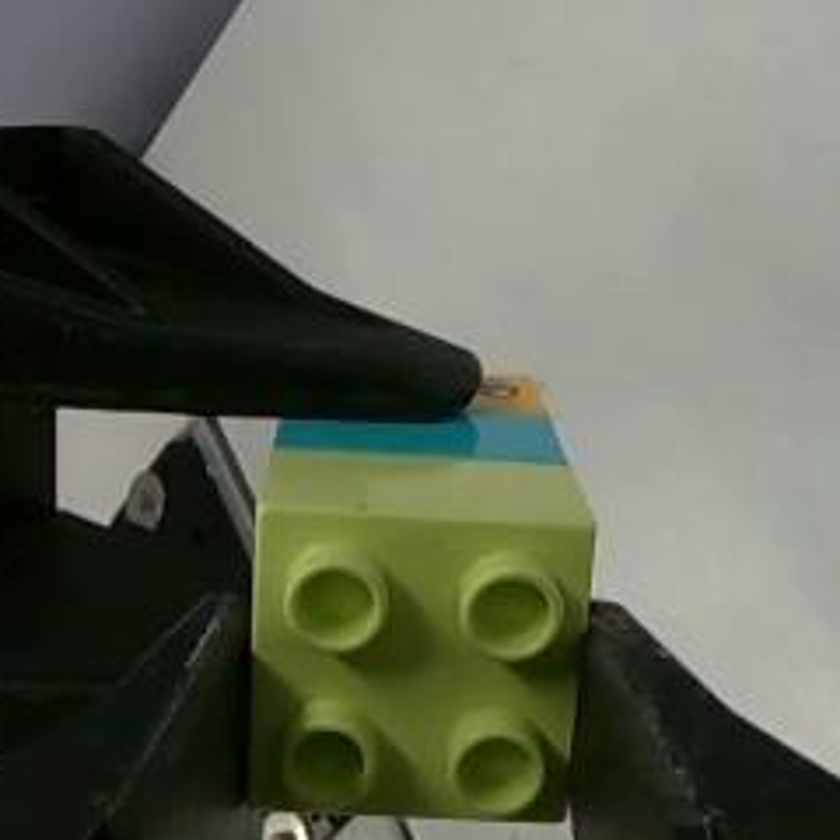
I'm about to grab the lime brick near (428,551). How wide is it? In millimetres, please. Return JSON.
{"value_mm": 31}
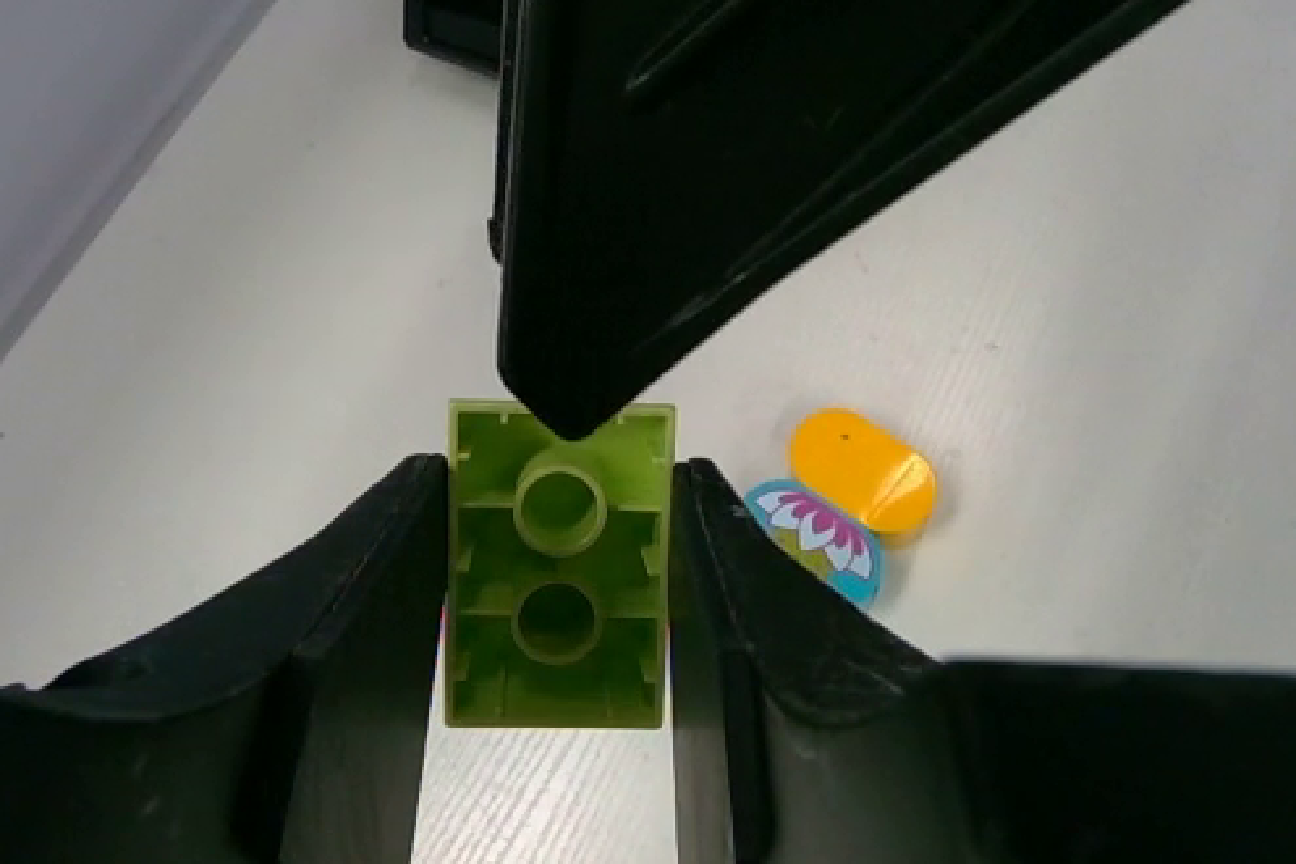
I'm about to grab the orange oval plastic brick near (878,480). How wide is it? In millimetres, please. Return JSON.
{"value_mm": 35}
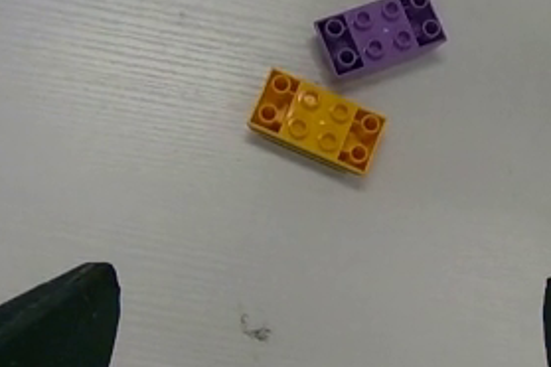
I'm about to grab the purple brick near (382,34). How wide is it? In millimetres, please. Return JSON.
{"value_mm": 32}
